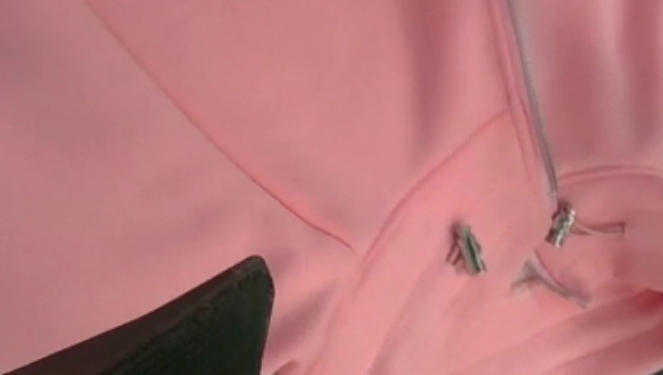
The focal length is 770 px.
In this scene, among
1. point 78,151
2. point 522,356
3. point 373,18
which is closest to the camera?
point 78,151

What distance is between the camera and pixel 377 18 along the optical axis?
32.4 centimetres

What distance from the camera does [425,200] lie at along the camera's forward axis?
33.5 centimetres

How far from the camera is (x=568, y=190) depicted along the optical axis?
14.76 inches

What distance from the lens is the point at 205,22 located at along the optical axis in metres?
0.289

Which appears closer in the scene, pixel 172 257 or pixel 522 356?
pixel 172 257

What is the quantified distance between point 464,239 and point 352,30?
0.342 feet

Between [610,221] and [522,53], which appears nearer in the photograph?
[522,53]

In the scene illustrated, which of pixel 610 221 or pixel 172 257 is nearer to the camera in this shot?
pixel 172 257

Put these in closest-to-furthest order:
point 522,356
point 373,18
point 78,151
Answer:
point 78,151 < point 373,18 < point 522,356

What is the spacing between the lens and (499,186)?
0.352 meters

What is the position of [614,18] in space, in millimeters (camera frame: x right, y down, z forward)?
(156, -94, 402)

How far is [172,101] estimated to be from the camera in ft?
0.921

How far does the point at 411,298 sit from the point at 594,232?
120 millimetres

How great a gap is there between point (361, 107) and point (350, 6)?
0.042 metres

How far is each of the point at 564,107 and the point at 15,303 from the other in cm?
25.3

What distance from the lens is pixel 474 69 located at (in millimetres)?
327

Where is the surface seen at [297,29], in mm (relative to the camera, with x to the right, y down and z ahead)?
(-12, -62, 309)

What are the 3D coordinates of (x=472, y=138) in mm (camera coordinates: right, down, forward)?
(64, -22, 338)

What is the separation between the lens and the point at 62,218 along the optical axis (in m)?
0.258

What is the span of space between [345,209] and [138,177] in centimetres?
8.2

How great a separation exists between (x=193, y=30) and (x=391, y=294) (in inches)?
5.06

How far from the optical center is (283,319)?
290 mm
